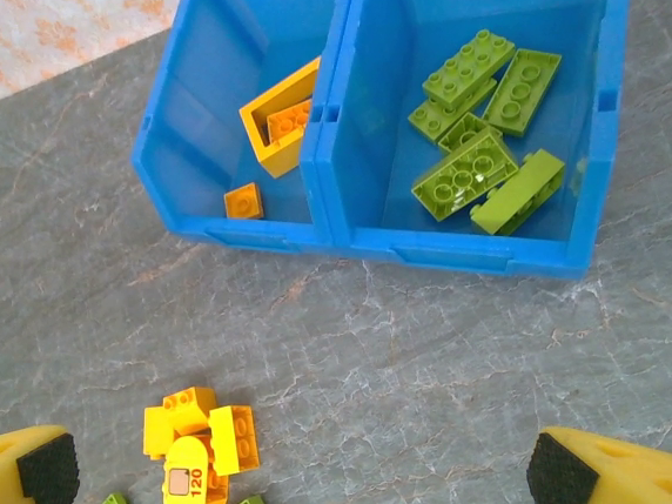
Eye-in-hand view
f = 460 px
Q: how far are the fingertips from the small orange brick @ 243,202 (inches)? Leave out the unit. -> 13.2
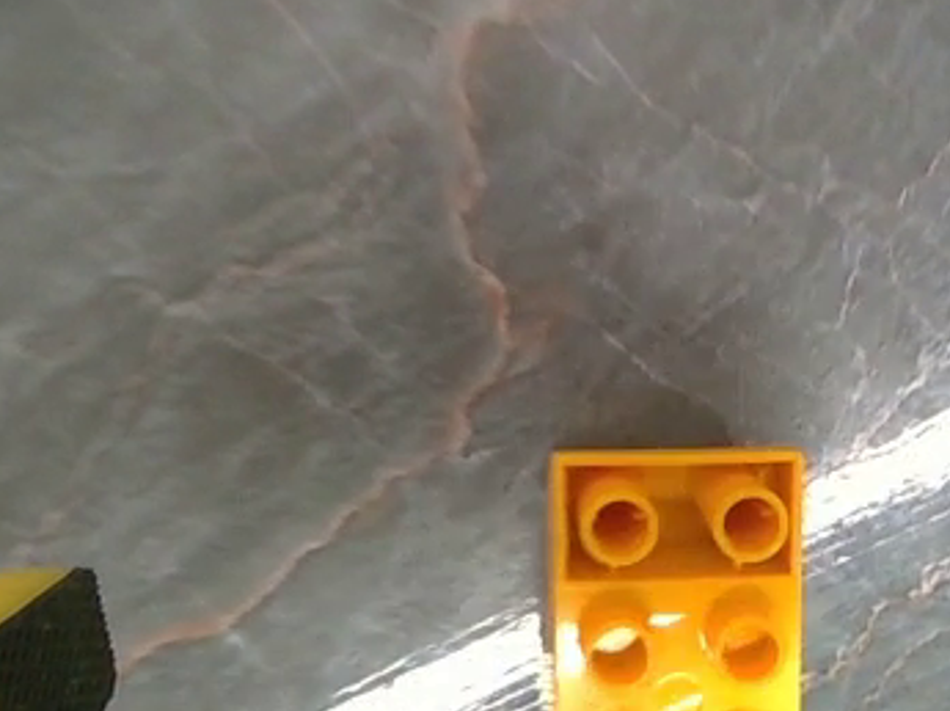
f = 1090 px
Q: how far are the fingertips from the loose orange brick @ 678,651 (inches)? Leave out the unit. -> 1.9
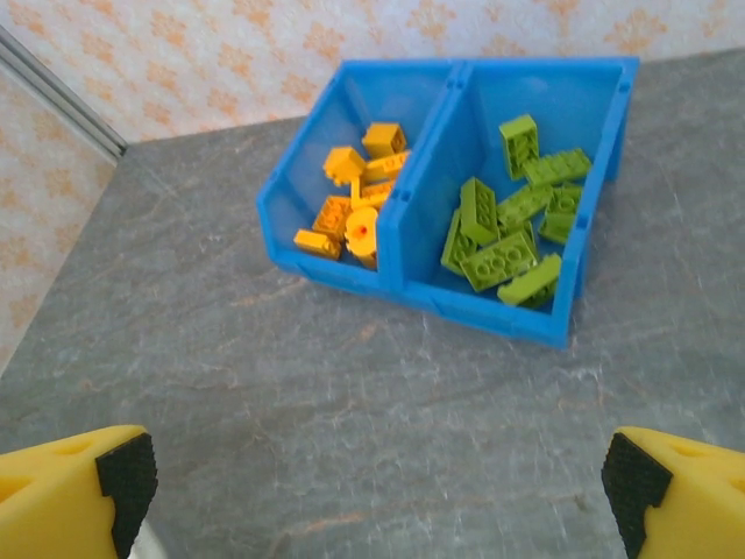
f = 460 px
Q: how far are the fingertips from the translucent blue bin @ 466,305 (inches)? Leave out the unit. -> 11.7
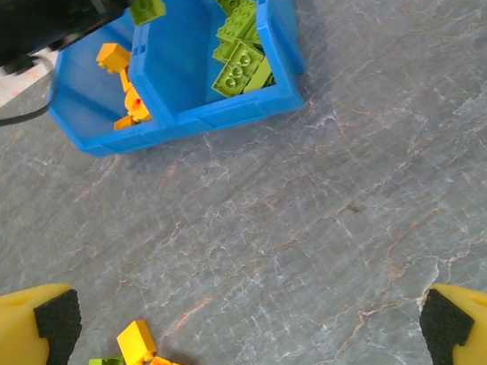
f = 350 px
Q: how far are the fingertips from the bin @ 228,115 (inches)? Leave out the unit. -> 11.7
